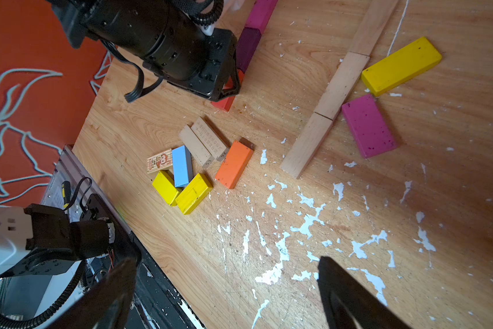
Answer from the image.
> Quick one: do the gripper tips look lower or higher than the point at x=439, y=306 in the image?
Higher
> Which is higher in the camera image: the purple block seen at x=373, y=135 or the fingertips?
The purple block seen at x=373, y=135
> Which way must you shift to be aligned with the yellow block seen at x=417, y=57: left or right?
Right
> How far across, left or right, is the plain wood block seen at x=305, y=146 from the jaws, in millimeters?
Right 93 millimeters
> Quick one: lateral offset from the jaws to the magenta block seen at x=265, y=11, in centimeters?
Right 5.5 centimeters
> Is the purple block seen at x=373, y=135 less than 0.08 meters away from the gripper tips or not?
No
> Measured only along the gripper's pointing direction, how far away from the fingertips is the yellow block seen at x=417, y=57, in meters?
Roughly 0.160 meters
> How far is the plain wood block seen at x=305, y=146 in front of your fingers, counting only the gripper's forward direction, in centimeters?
Roughly 15.4 centimeters
